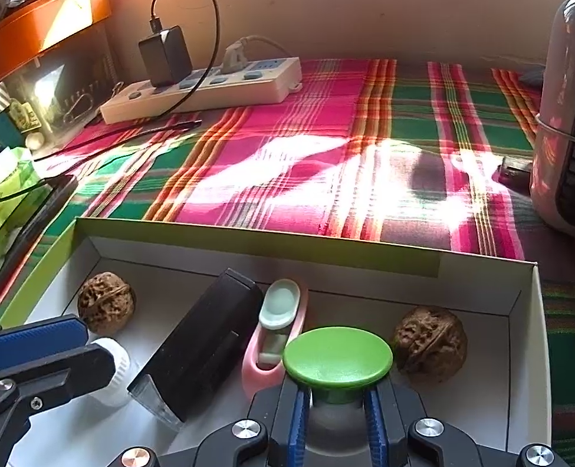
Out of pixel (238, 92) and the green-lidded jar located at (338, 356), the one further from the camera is pixel (238, 92).
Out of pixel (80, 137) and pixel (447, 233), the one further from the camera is pixel (80, 137).
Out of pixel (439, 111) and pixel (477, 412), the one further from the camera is pixel (439, 111).
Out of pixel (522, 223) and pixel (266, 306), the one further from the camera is pixel (522, 223).
